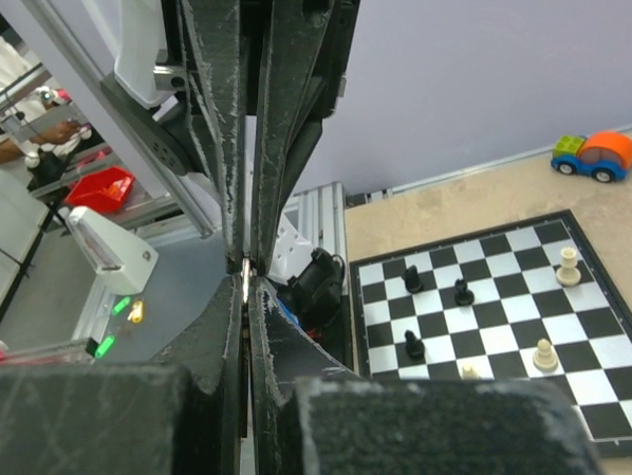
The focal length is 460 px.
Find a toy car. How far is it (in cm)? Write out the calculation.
Pixel: (598, 154)
Edges: (589, 176), (599, 133)
Span in pixels = √((599 − 589)² + (176 − 133)²) = 44 px
True span ≈ 6.2 cm
Depth = focal length × true span ÷ span in pixels = 460 × 6.2 ÷ 44 = 64.8 cm
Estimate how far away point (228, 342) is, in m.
0.089
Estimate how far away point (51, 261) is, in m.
2.853
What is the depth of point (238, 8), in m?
0.132
